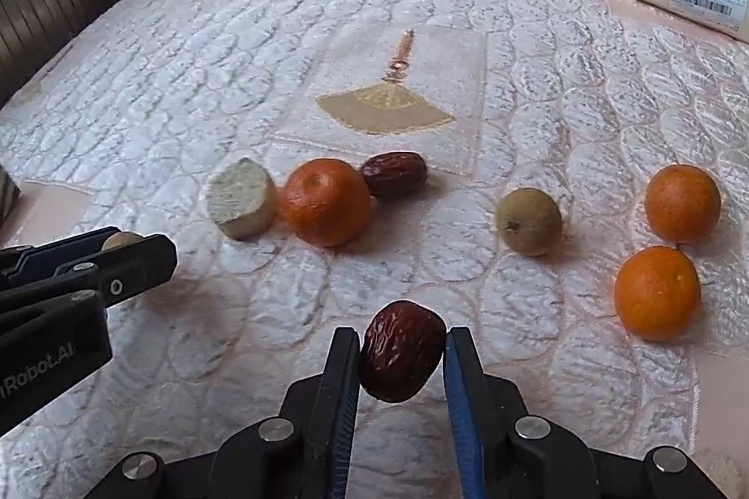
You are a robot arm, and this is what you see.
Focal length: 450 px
The camera's distance to the brown fruit at 407,334 comes out to 115mm.
For the brown fruit at 407,334, the width is 21mm.
